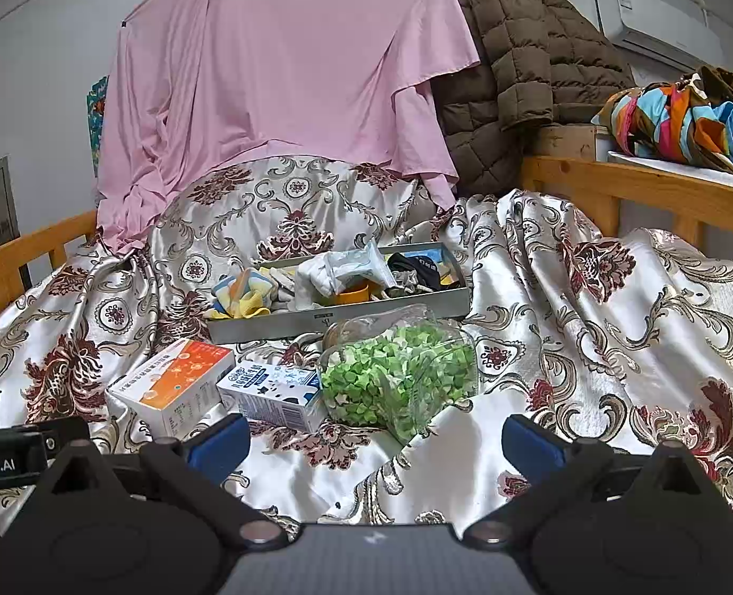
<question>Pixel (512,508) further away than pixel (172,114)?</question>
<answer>nope</answer>
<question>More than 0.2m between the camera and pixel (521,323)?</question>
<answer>yep</answer>
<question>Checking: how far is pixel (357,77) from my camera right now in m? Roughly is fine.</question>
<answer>1.11</answer>
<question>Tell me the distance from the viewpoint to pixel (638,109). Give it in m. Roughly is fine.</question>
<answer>0.48</answer>
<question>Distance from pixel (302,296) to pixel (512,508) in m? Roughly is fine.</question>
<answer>0.48</answer>
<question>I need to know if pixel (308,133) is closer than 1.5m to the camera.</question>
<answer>yep</answer>
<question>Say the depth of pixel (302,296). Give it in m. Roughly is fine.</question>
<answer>0.53</answer>
